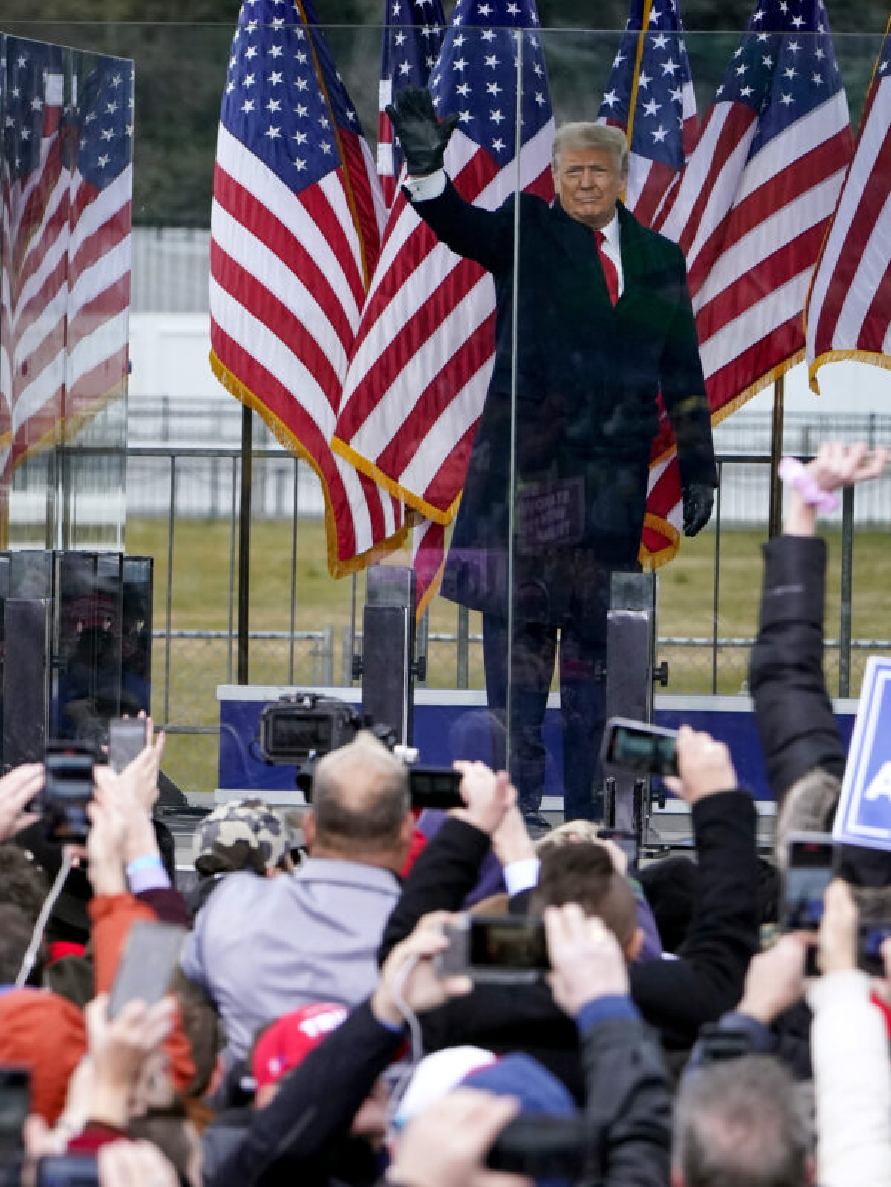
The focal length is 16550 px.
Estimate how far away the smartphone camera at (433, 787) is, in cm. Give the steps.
Edge pixels: (408, 787), (460, 787)
True span parallel to the image plane ≈ 9.6 cm
Span in pixels = 460 - 408 = 52 px
Depth = focal length × true span / span in pixels = 16550 × 9.6 / 52 = 3055.4 cm
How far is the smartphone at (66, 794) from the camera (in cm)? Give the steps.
Edge pixels: (74, 744), (58, 842)
True span parallel to the image plane ≈ 16.6 cm
Span in pixels = √((74 - 58)² + (842 - 744)²) = 99 px
Depth = focal length × true span / span in pixels = 16550 × 16.6 / 99 = 2775.1 cm
